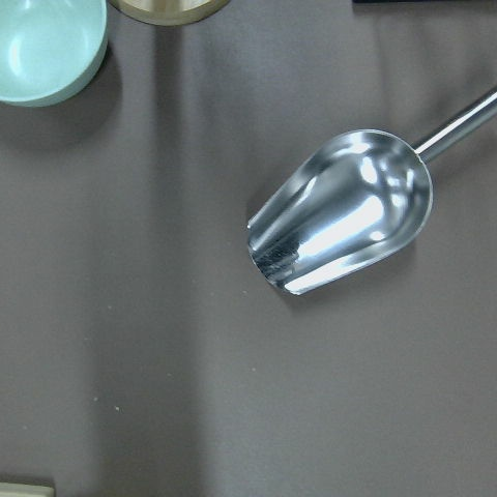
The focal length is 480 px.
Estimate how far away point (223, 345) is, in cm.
39.7
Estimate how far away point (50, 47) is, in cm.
42.4
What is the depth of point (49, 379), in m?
0.403
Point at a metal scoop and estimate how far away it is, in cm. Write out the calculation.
Pixel: (356, 202)
Edges: (370, 130), (418, 232)
Span in the image = √((418 − 370)² + (232 − 130)²) = 113 px
Actual span ≈ 8.5 cm
Depth = focal length × actual span ÷ span in the image = 480 × 8.5 ÷ 113 = 36.1 cm
